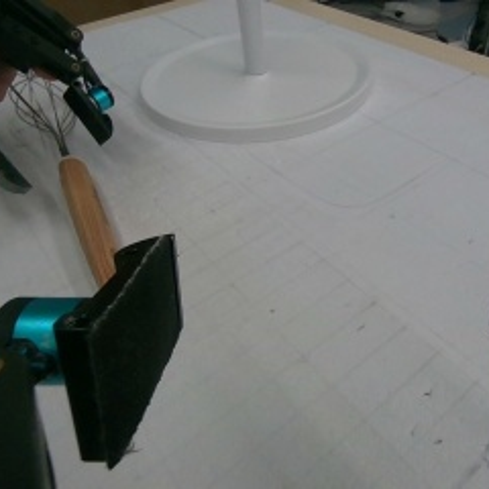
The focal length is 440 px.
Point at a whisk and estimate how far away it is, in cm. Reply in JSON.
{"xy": [43, 111], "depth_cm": 39.6}
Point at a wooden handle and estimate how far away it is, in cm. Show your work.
Pixel: (98, 239)
Edges: (75, 225), (105, 213)
Apparent span = √((105 − 75)² + (225 − 213)²) = 32 px
Physical span ≈ 1.8 cm
Depth = focal length × physical span / apparent span = 440 × 1.8 / 32 = 24.8 cm
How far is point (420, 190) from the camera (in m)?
0.284
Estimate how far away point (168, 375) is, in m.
0.197
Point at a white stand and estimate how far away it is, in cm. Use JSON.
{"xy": [227, 98], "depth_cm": 36.9}
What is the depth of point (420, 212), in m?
0.268
